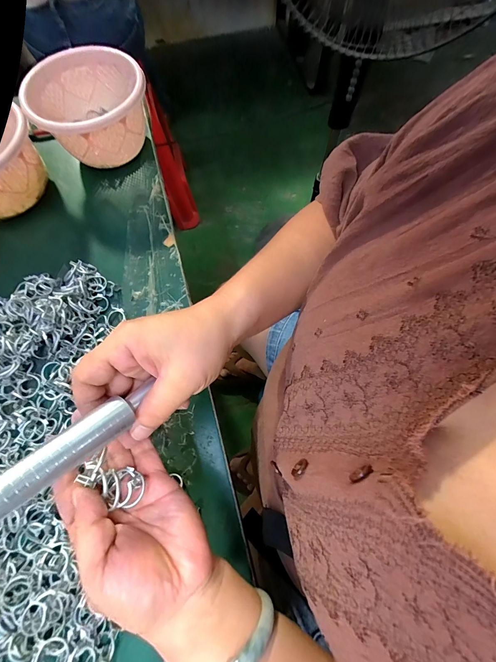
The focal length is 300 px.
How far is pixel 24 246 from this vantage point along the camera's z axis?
0.39m

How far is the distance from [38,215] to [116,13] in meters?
0.72

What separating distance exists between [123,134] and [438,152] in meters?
0.37

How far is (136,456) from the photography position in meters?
0.23

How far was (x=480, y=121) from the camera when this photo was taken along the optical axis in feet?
0.49

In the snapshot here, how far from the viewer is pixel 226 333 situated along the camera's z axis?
0.21 m

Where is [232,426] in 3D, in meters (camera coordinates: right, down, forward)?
(-0.048, 0.300, 0.972)

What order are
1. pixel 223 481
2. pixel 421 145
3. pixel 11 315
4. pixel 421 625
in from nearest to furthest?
pixel 421 625 < pixel 421 145 < pixel 223 481 < pixel 11 315

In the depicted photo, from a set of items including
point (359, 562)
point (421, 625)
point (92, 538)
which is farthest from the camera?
point (92, 538)

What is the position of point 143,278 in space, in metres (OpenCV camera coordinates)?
(-0.128, -0.066, 0.371)

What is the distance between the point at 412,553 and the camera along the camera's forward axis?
12.2cm

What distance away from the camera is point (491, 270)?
142 millimetres

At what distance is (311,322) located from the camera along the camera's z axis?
0.23 metres

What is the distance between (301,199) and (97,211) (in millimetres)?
1110

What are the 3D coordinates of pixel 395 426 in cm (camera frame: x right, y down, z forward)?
(7.8, 5.0, 16.3)

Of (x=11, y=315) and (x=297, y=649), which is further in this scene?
(x=11, y=315)

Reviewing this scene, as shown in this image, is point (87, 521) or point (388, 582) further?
point (87, 521)

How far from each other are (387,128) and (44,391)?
6.282 feet

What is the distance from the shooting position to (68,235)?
39.3 centimetres

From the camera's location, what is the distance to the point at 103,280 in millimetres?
362

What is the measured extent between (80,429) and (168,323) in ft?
0.26

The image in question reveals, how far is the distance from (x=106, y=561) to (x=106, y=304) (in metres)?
0.26

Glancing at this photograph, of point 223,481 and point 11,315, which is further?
point 11,315
